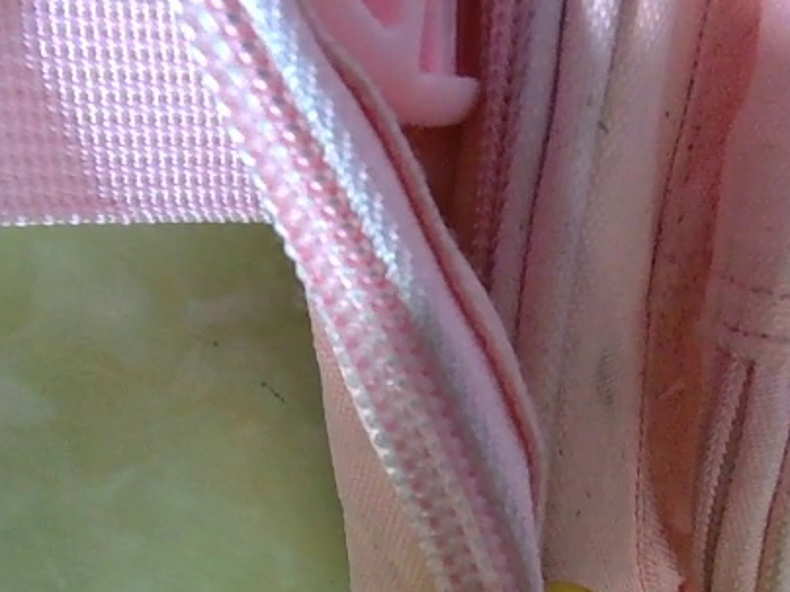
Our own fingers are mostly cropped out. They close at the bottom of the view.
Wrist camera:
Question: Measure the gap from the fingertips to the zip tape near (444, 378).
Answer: 42 mm

